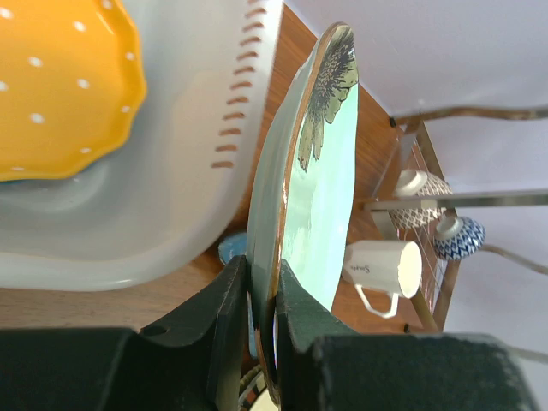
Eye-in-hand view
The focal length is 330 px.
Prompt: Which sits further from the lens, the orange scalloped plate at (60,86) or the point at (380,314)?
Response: the point at (380,314)

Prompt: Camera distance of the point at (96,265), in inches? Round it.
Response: about 6 inches

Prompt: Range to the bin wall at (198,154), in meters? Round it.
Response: about 0.24 meters

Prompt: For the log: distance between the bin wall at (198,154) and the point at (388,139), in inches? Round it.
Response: about 22 inches

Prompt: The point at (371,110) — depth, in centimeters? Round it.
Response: about 65 centimeters

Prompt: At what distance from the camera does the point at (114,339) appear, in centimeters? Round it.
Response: about 3 centimeters

